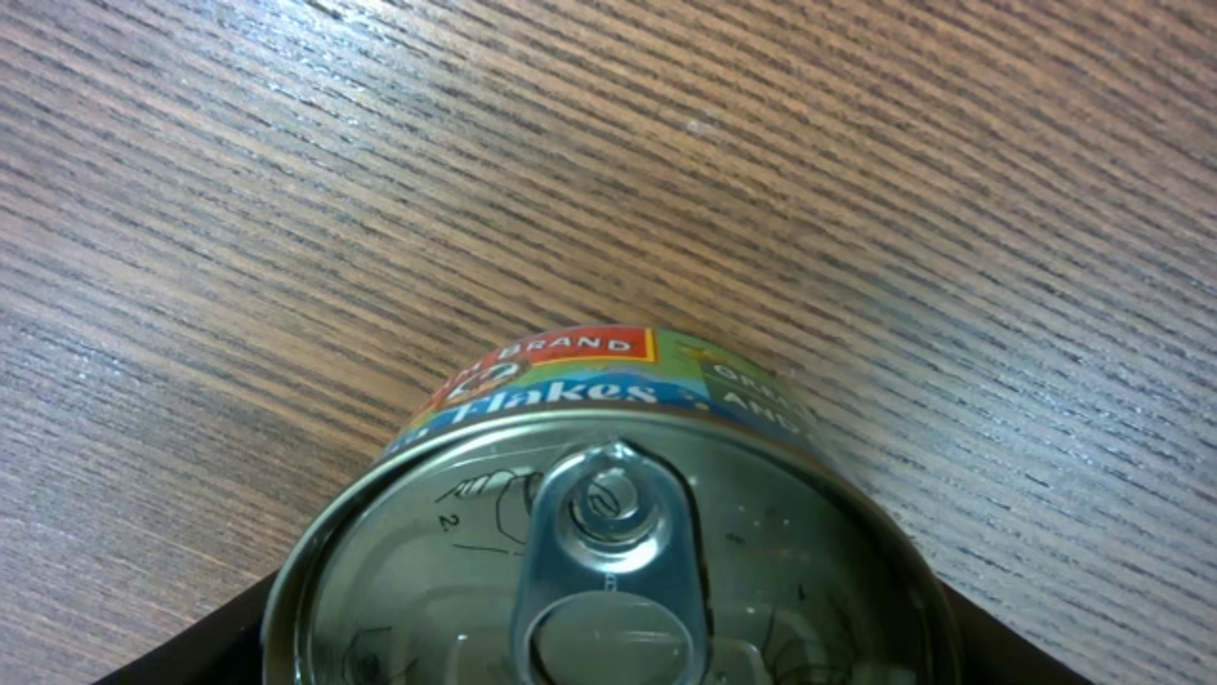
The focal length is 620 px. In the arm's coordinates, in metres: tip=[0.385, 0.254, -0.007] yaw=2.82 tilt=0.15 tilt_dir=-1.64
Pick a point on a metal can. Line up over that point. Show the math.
Metal can: at (605, 526)
Spot straight below the gripper: (602, 547)
Offset right in the picture: about 0.001 m
Offset up in the picture: about 0.025 m
Picture right, in the arm's axes = (cos(yaw), sin(yaw)) = (cos(2.82), sin(2.82)) = (-0.949, 0.316)
Picture up, in the arm's axes = (-sin(yaw), cos(yaw)) = (-0.316, -0.949)
Move = offset right * picture right + offset up * picture up = 0.001 * (-0.949, 0.316) + 0.025 * (-0.316, -0.949) = (-0.009, -0.023) m
New position = tip + move = (0.385, 0.254) + (-0.009, -0.023) = (0.376, 0.231) m
Length of the move = sqrt((-0.009)^2 + (-0.023)^2) = 0.025 m
Already lined up (within 0.02 m)? 0.025 >= 0.02, so no
